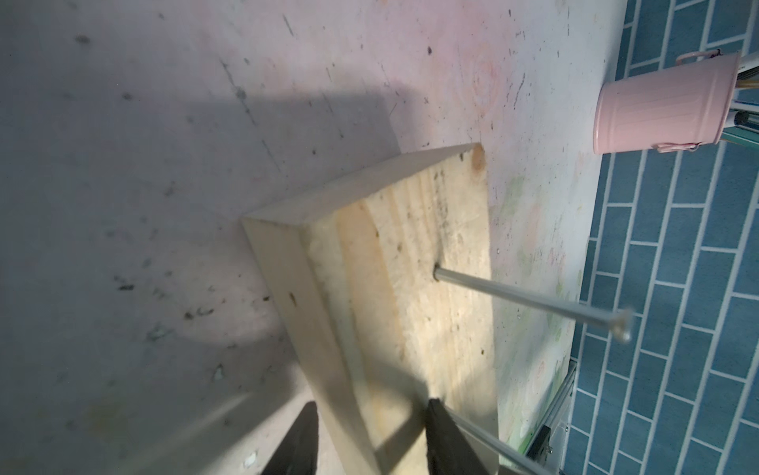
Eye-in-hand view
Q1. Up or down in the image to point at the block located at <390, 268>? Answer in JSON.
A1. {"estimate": "up"}

